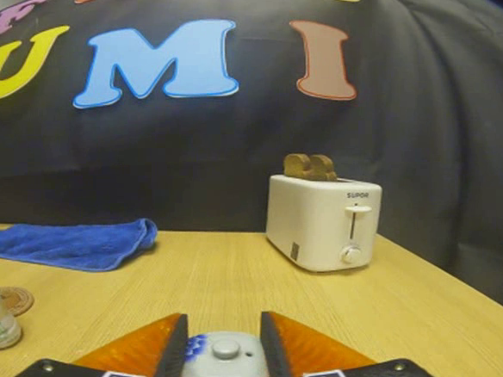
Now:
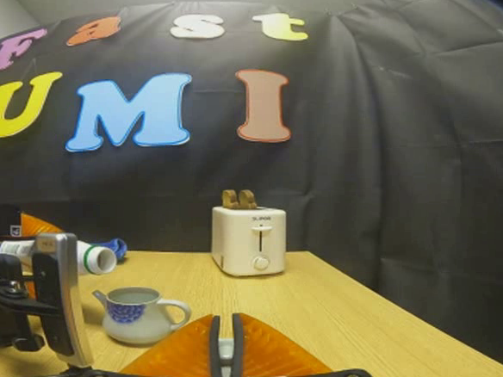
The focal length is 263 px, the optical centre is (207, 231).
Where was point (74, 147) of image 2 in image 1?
[84, 103]
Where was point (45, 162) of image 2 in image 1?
[47, 123]
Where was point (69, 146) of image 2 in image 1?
[77, 102]
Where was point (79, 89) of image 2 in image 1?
[91, 40]
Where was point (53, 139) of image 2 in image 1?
[58, 96]
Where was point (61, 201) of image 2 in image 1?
[68, 171]
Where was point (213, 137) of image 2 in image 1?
[265, 90]
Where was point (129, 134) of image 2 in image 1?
[157, 84]
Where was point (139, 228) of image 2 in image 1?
[171, 202]
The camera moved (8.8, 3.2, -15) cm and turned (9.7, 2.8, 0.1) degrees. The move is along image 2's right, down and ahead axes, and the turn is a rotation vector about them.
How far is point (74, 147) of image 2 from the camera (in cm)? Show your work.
Same point in image 1: (84, 103)
Lens distortion: too large to triangulate
Depth ≈ 67.7 cm
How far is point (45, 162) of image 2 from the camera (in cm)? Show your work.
Same point in image 1: (47, 123)
Lens distortion: too large to triangulate
Depth ≈ 68.3 cm
